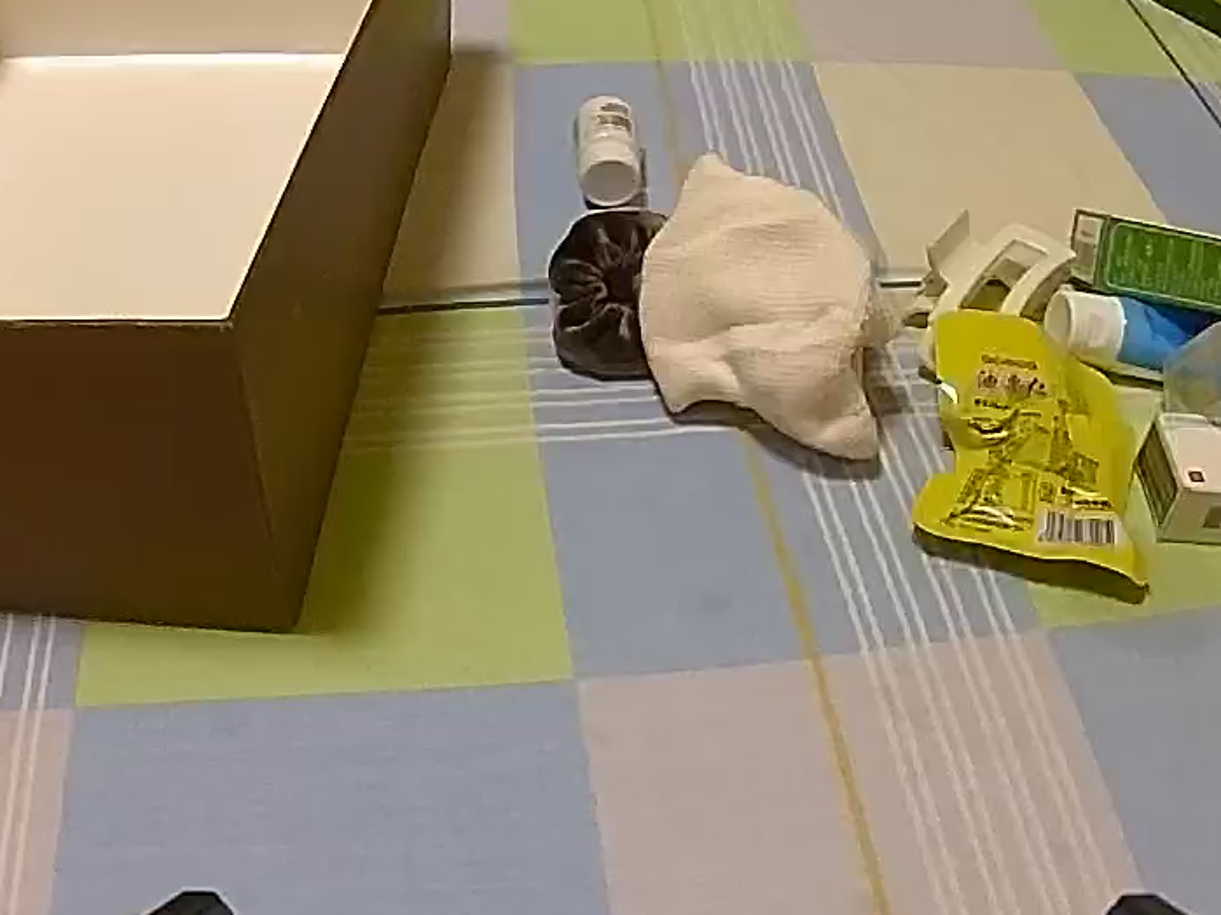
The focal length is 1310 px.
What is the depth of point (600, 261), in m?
0.439
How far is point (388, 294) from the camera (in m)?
0.465
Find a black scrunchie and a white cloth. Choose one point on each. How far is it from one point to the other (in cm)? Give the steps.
Black scrunchie: pixel (600, 257), depth ≈ 43.9 cm
White cloth: pixel (765, 320), depth ≈ 40.8 cm
Offset across the image ≈ 6.2 cm
Depth offset = 43.9 − 40.8 = 3.1 cm
Straight-line distance = √(offset across the image² + depth offset²) = √(6.2² + 3.1²) = 6.9 cm
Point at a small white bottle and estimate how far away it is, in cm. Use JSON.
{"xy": [610, 154], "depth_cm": 49.1}
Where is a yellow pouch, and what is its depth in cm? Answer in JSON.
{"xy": [1036, 479], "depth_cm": 41.5}
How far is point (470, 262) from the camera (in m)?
0.479
